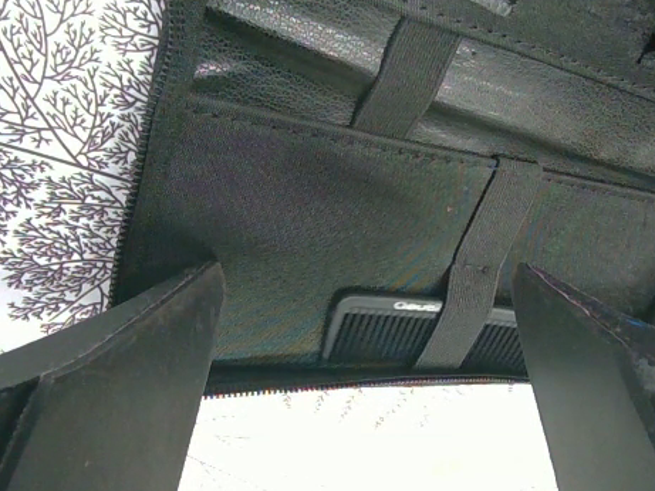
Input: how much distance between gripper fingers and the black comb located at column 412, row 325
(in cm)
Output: About 4.6 cm.
